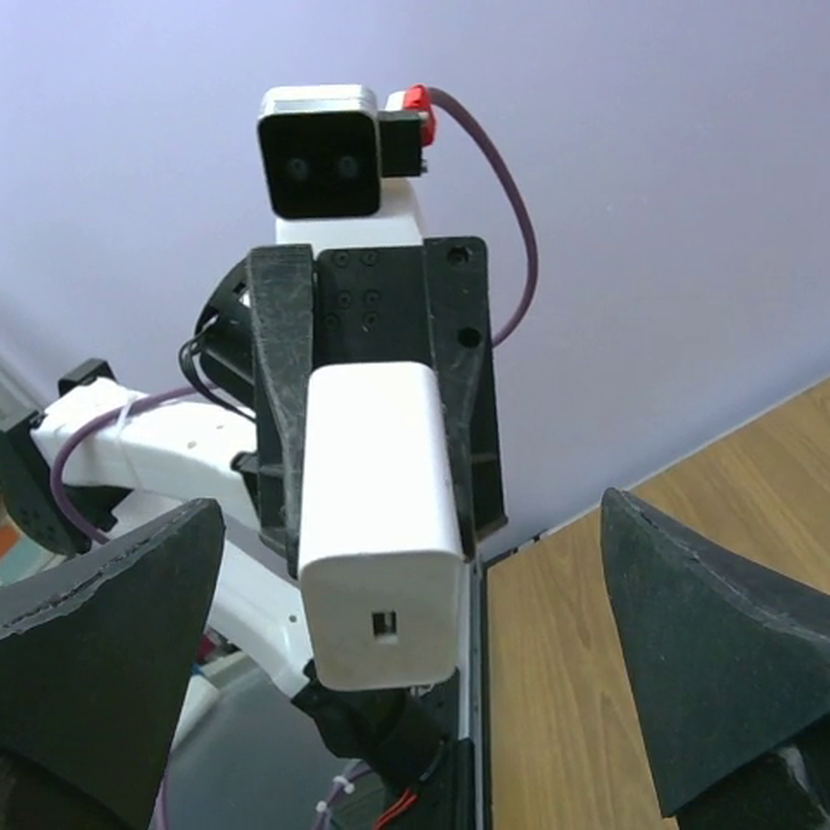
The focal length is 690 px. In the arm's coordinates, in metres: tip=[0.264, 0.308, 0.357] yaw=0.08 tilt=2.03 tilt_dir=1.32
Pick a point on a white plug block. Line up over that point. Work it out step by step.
White plug block: at (383, 562)
Where the gripper would land: (410, 508)
Gap right in the image ≈ -0.005 m
Gap up in the image ≈ -0.020 m
Image right, in the arm's axes = (cos(yaw), sin(yaw)) = (cos(0.08), sin(0.08)) = (0.997, 0.080)
Image up, in the arm's axes = (-sin(yaw), cos(yaw)) = (-0.080, 0.997)
Move = gap right · image right + gap up · image up = -0.005 · (0.997, 0.080) + (-0.020) · (-0.080, 0.997) = (-0.003, -0.020) m
Target = tip + move = (0.264, 0.308) + (-0.003, -0.020) = (0.261, 0.288) m
Length of the move = √((-0.003)² + (-0.020)²) = 0.02022 m
Lined up to begin with (within 0.02 m)? 0.02022 ≥ 0.02, so no
